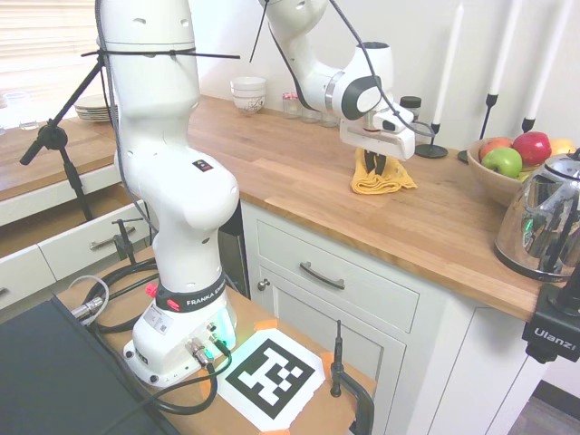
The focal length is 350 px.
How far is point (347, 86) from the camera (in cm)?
69.4
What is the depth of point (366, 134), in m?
0.87
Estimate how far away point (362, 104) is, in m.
0.71
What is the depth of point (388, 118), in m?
0.79
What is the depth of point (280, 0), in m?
0.53
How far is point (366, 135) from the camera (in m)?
0.87
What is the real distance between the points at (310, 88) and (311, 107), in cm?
4.6
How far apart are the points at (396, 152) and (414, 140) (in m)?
0.05
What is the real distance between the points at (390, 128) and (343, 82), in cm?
16.2
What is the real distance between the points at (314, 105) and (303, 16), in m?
0.23
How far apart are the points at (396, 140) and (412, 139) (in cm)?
3.6
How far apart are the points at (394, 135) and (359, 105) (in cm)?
13.6
